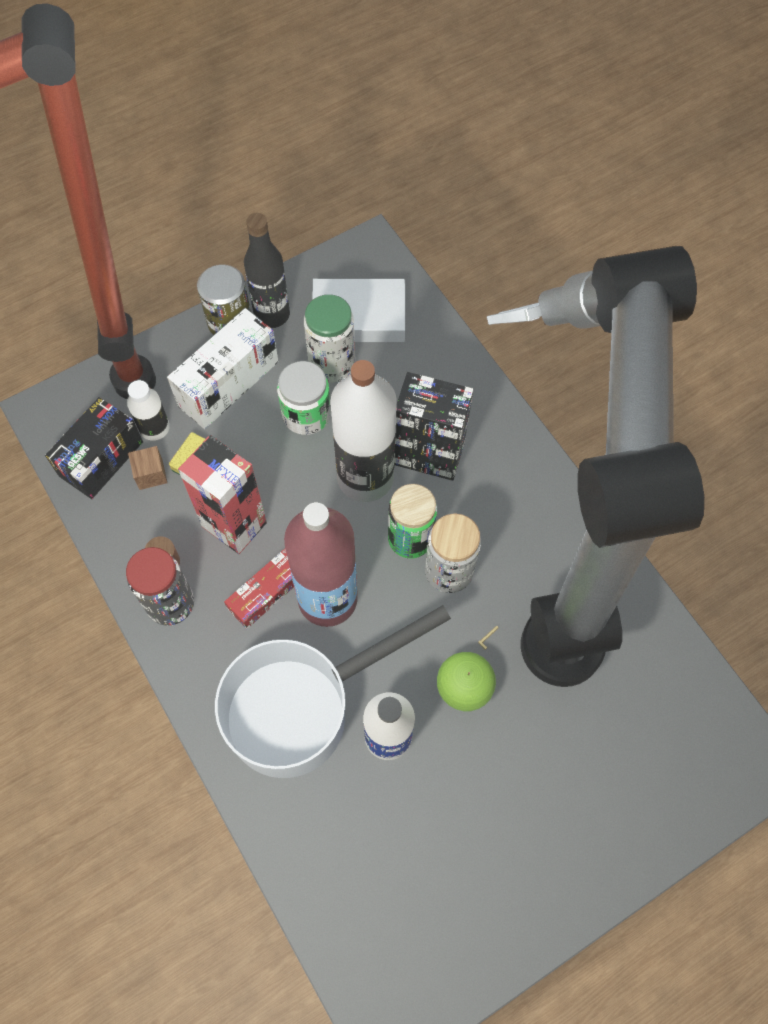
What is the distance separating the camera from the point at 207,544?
1512 millimetres

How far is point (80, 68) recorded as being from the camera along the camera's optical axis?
2.797 meters

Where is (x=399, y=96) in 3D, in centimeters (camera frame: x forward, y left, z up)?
(276.4, -4.2, 113.6)

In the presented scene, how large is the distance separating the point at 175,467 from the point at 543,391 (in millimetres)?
1129

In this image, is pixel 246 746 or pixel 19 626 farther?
pixel 19 626

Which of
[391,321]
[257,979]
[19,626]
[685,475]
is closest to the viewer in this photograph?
[685,475]

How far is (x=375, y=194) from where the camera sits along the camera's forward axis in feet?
8.627

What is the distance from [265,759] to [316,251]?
857 millimetres

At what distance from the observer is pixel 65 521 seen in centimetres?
152.6

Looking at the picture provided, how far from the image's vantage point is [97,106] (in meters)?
2.743

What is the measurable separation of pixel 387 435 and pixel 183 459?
355 mm

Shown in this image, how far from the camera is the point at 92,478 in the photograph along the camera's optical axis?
150.5 cm

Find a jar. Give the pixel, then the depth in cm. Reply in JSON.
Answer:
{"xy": [160, 586], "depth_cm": 133.3}

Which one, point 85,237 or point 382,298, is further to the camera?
point 382,298

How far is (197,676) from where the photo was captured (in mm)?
1433

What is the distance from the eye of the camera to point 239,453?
1573 millimetres

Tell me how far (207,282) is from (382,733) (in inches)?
29.59

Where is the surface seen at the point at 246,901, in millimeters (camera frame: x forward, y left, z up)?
(1948, 265, -751)
